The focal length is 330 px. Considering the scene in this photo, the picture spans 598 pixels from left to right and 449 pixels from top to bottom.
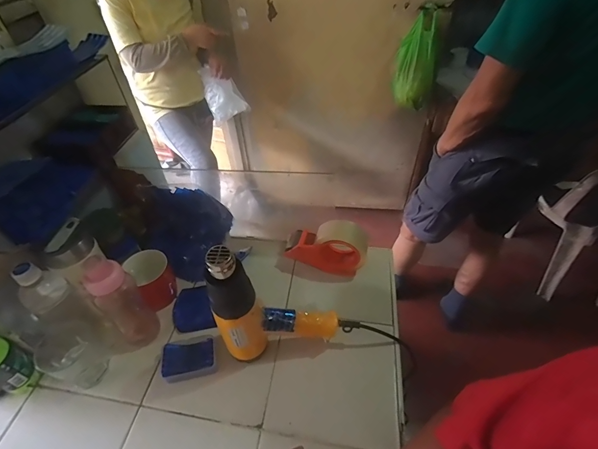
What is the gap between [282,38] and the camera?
4.878ft

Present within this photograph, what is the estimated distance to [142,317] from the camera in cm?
57.8

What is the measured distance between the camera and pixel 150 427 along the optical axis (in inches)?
19.74

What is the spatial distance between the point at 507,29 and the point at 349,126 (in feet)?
3.234

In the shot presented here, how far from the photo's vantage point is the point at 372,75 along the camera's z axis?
5.193ft

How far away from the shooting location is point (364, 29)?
1446mm

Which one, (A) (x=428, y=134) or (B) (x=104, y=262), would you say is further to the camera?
(A) (x=428, y=134)

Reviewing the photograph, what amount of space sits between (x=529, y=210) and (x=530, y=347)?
0.717 metres

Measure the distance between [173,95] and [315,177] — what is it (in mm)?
951

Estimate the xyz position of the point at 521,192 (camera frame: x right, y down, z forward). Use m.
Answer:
(1.148, -0.168, 1.801)

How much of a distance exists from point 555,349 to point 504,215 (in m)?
0.705

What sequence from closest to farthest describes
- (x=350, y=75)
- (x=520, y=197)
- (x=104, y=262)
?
(x=104, y=262) → (x=350, y=75) → (x=520, y=197)

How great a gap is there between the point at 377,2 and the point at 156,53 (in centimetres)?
89.0

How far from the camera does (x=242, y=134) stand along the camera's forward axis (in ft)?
6.266

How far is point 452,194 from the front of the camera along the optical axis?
1.122 meters

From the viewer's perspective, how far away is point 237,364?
56.5 centimetres

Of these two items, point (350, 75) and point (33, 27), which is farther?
point (350, 75)

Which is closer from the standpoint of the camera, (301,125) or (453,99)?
(453,99)

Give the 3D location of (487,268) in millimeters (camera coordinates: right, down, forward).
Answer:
(813, 189, 1497)

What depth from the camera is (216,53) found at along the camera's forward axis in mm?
1563

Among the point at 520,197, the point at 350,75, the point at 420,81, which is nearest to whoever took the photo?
the point at 420,81

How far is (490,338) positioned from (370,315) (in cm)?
132.5

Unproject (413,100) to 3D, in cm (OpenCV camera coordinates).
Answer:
(47.4, -51.7, 142.6)
